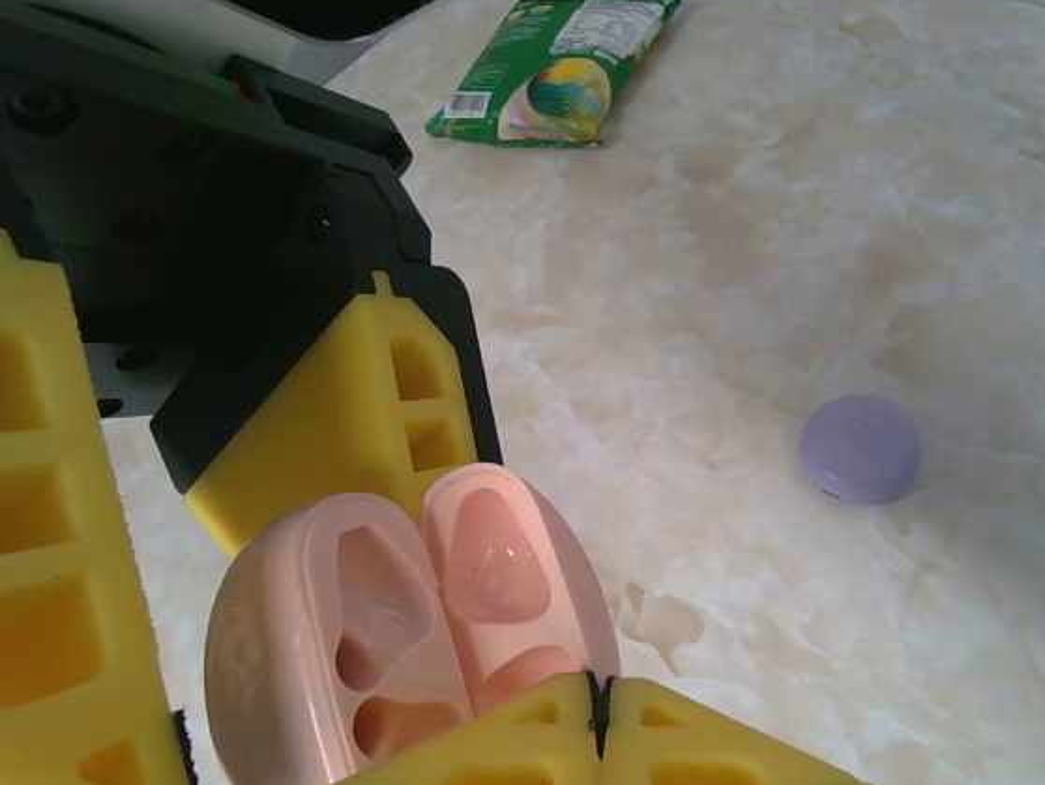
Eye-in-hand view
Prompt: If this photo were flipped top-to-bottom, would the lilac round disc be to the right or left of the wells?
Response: right

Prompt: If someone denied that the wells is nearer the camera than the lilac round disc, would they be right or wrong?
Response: wrong

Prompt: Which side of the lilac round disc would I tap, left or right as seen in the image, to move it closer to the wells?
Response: right

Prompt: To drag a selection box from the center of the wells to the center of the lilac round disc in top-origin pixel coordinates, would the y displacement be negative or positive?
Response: negative

